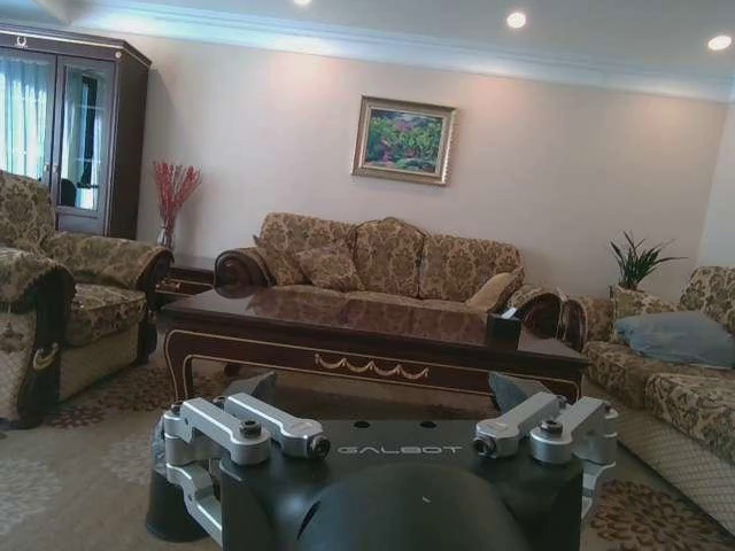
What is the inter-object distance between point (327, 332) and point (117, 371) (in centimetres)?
132.4

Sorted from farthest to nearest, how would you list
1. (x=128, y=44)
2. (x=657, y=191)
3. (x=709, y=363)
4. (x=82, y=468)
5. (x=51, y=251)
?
1. (x=657, y=191)
2. (x=128, y=44)
3. (x=51, y=251)
4. (x=709, y=363)
5. (x=82, y=468)

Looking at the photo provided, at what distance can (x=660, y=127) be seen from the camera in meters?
3.67

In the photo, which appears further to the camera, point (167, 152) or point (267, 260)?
point (167, 152)

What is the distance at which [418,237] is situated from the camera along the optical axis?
3.56m

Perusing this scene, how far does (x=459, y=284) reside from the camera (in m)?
3.45

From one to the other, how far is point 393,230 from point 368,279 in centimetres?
44.2

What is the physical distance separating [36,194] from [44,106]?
5.016ft

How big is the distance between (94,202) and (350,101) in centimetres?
218.3

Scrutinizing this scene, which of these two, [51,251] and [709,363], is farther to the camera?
[51,251]

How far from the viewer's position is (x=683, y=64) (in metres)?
3.55

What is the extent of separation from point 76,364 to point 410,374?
4.628 ft

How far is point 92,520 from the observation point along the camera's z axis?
49.11 inches

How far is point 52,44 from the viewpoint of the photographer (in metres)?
3.30

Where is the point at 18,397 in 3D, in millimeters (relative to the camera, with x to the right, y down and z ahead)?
(-1243, 432, 1615)

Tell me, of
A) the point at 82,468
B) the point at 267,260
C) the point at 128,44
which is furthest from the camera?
the point at 128,44

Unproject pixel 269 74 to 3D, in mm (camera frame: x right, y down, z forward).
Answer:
(-766, -1686, 3687)

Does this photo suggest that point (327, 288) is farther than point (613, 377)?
Yes

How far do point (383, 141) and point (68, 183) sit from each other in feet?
8.20

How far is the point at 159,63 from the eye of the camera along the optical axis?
12.132ft

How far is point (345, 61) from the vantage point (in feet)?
12.03

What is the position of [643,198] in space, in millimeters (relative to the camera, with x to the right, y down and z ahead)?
(2337, -671, 3713)

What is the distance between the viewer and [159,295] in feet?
10.07
